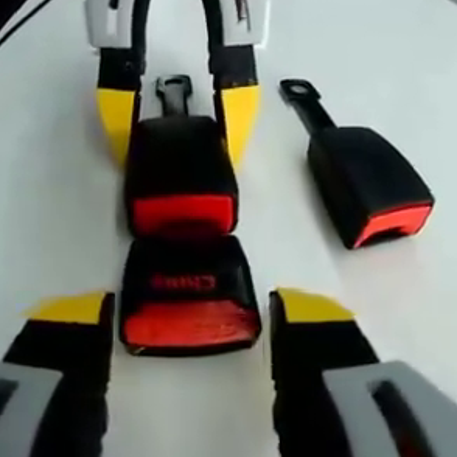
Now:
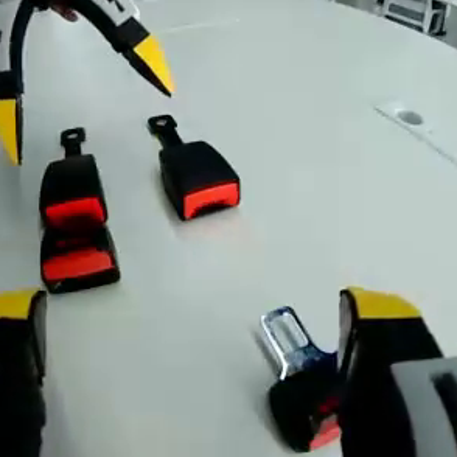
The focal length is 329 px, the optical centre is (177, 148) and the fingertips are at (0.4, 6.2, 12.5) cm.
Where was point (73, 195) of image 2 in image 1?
[187, 186]
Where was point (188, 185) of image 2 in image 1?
[368, 200]
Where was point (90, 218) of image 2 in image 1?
[215, 227]
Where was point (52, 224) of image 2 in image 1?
[146, 228]
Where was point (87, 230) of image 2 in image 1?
[208, 250]
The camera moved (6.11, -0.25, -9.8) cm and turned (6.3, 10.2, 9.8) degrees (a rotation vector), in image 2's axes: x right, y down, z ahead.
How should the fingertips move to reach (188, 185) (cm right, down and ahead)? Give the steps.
In image 1: (368, 200)
Lens distortion: too large to triangulate
Depth by eye ≈ 23.8 cm
Right of the camera = (x - centre x) · depth / focal length = (188 - 177) · 23.8 / 329 = 0.8 cm
Down from the camera = (y - centre y) · depth / focal length = (185 - 148) · 23.8 / 329 = 2.7 cm
Offset = (right, down, depth) - fingertips = (0.8, 2.7, 23.8) - (0.4, 6.2, 12.5) = (0.4, -3.5, 11.3) cm
Would the fingertips close on that exact spot? no
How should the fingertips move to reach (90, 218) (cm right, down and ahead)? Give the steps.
In image 1: (215, 227)
Lens distortion: small
Without the rotation = (215, 227) rotated by (-6.3, -10.2, -9.8) degrees = (173, 263)
Disparity in x = 173 - 90 = 83 px
Pixels from centre = 173 - 177 = -4 px
Depth = (focal length · move right - pixels from centre · move ahead) / disparity = (329 · 6.11 - (-4) · (-9.8)) / 83 = (2010.19 - 39.2) / 83 = 1970.99 / 83 = 23.7 cm
Right of the camera ≈ -6.5 cm
Down from the camera ≈ 5.2 cm
Offset = (right, down, depth) - fingertips = (-6.5, 5.2, 23.7) - (0.4, 6.2, 12.5) = (-6.9, -1.0, 11.2) cm
Would the fingertips close on that exact spot? no
